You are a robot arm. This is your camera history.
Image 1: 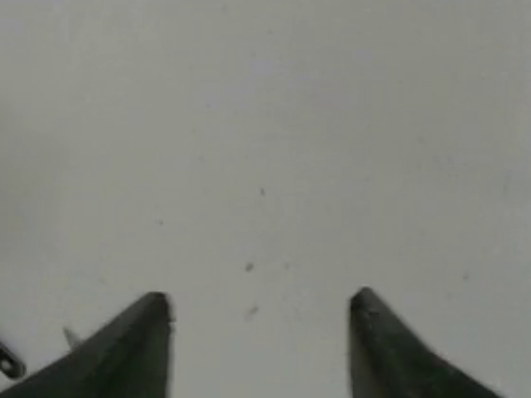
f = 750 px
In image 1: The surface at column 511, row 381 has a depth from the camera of 15 in.
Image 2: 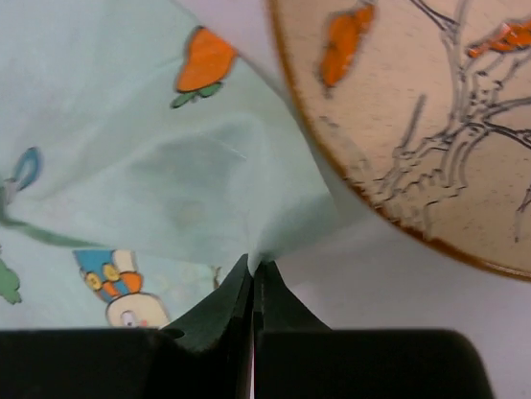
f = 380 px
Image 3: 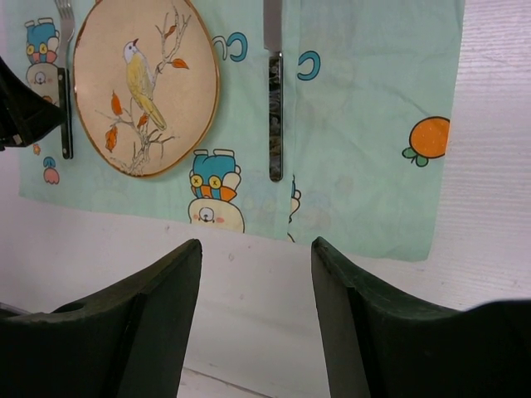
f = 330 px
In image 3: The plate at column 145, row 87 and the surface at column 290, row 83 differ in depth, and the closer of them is the surface at column 290, row 83.
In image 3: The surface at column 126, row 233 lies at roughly 16 in from the camera.
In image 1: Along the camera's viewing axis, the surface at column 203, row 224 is 19 in out.
